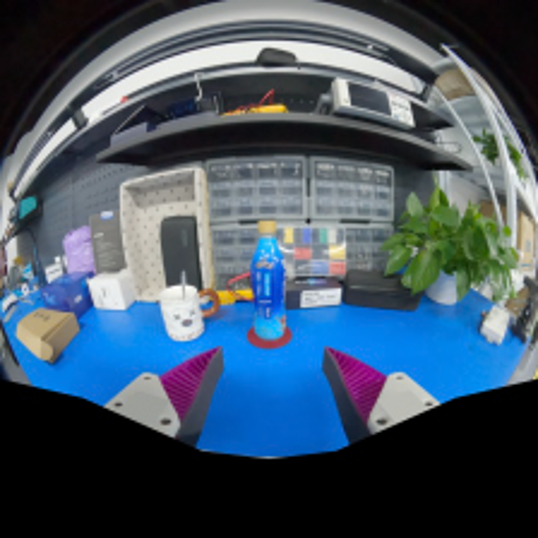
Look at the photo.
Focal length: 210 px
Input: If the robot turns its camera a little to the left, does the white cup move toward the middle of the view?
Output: Yes
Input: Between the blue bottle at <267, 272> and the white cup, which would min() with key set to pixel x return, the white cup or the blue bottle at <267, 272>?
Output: The white cup
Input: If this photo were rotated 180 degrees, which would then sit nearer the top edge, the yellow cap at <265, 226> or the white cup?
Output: The white cup
